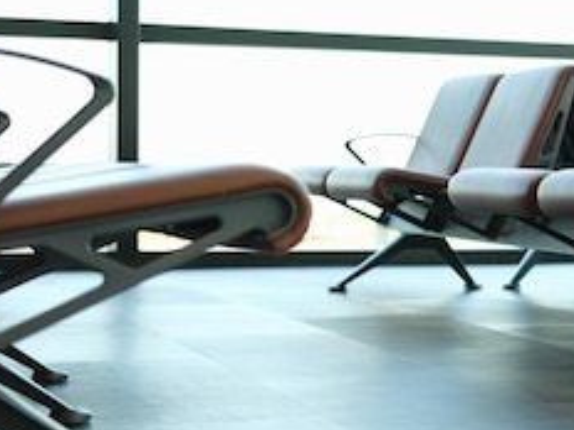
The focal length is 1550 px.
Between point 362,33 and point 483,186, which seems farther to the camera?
point 362,33

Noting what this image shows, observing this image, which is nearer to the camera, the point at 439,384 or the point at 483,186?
the point at 439,384

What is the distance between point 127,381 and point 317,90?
13.2 ft

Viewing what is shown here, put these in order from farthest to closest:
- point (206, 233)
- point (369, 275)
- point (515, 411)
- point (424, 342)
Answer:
point (369, 275)
point (424, 342)
point (515, 411)
point (206, 233)

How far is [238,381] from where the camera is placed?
310 cm

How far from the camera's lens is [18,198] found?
1732 mm

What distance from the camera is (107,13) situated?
6.72 meters

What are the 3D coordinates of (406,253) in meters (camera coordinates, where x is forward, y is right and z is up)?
(7.08, 0.55, -0.18)

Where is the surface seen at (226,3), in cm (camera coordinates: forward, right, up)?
(680, -26, 92)

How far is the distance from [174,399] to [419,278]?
11.3ft

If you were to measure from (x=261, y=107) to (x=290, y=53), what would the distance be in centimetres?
28

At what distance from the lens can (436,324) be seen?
169 inches

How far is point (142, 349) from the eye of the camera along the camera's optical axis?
3.66m

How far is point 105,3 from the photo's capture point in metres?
6.74

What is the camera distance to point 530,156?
4.69m

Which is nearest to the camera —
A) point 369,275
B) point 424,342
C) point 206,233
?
point 206,233

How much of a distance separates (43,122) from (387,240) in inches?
65.0

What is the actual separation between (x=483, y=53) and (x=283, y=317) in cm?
289

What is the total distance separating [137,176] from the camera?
1776 mm

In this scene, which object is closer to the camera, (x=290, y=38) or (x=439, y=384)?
(x=439, y=384)

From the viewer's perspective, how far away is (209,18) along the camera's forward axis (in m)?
6.77

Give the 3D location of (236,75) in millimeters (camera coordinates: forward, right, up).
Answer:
(6855, -220, 613)

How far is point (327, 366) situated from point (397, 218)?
7.08 ft
